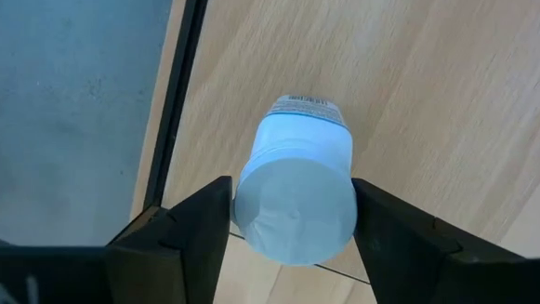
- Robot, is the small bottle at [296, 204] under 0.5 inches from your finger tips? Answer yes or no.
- No
